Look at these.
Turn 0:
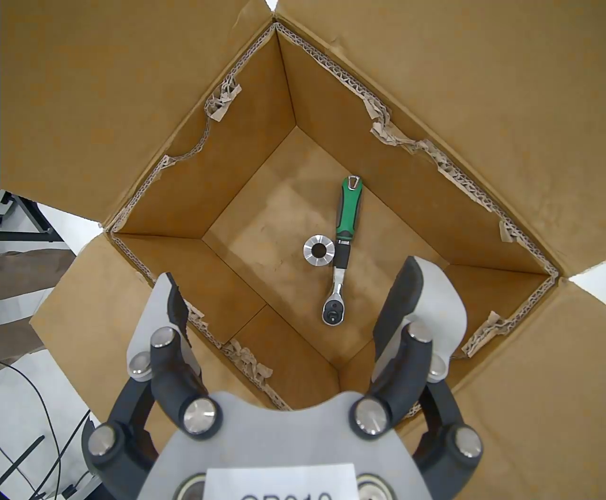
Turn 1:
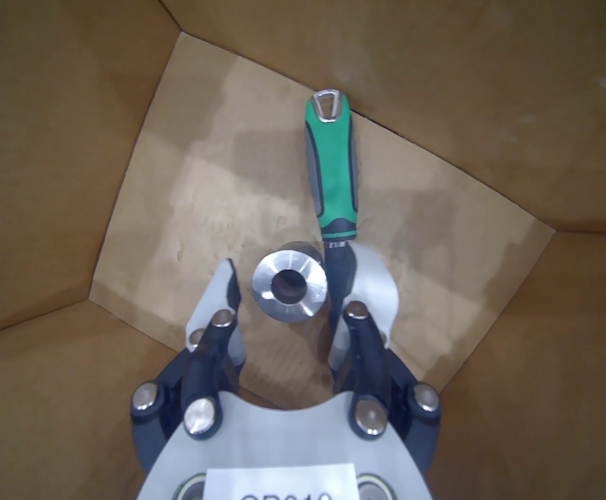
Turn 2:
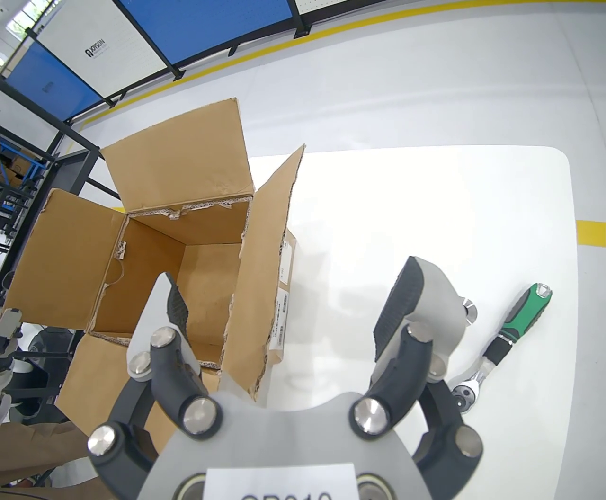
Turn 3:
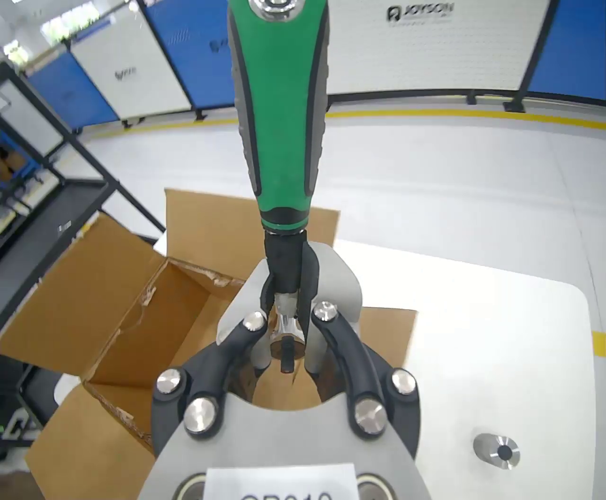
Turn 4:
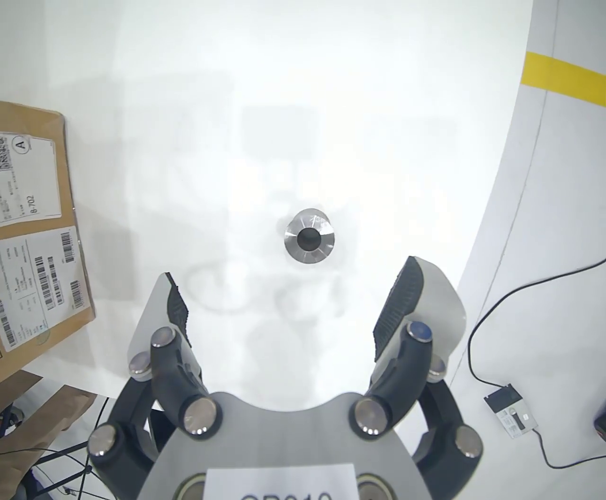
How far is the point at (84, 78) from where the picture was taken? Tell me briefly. About 19.5 cm from the camera.
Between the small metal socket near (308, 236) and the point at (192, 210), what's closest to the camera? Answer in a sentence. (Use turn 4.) Pretty sure it's the small metal socket near (308, 236).
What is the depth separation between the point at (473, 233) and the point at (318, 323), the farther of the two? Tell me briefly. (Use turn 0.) 13.2 cm behind.
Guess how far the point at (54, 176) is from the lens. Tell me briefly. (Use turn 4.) Estimated at 20.8 cm.
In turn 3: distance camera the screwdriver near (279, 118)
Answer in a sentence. The camera is 6.3 cm from the screwdriver near (279, 118).
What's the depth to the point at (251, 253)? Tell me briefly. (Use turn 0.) About 34.1 cm from the camera.
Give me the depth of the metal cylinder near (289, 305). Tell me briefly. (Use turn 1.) Looks like 12.4 cm.
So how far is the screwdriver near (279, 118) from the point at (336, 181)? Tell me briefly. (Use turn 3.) Looks like 157.9 cm.
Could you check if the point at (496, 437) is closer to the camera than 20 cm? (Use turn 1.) yes
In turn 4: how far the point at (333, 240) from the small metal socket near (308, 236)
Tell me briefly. roughly 1.9 cm
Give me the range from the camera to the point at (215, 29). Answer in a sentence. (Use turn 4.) It's roughly 17.4 cm from the lens.
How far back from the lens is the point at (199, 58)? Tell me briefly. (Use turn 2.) Roughly 221.0 cm from the viewpoint.
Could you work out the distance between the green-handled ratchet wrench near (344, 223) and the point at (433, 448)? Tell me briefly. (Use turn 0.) ~25.7 cm
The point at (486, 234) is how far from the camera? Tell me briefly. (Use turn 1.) Depth: 14.8 cm.
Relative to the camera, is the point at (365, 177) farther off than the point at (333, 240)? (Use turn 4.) yes
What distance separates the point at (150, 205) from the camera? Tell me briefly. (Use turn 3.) Maybe 186.7 cm.
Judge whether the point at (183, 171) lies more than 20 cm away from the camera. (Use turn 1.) no
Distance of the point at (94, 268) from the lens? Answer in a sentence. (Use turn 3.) It's roughly 33.1 cm from the lens.
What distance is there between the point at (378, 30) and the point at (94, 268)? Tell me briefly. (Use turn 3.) Best guess: 211.9 cm.
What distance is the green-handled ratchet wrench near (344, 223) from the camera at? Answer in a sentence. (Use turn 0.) The depth is 30.3 cm.
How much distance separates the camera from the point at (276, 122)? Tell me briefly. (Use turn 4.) 19.4 cm from the camera.
